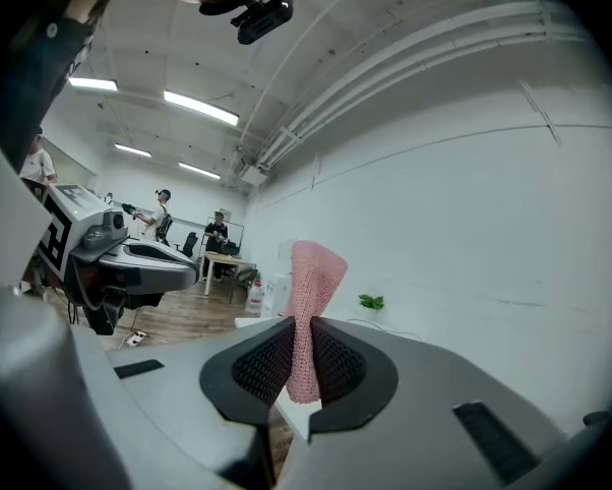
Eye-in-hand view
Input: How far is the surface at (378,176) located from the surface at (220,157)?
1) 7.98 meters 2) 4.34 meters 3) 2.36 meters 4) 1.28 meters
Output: 2
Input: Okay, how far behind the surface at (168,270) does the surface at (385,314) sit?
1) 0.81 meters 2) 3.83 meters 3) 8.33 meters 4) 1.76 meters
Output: 1
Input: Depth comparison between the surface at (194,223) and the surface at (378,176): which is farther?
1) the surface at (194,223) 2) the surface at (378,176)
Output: 1
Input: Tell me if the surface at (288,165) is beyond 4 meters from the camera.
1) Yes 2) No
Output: 2
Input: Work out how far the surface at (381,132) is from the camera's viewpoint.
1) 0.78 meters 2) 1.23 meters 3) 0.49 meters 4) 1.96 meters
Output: 2
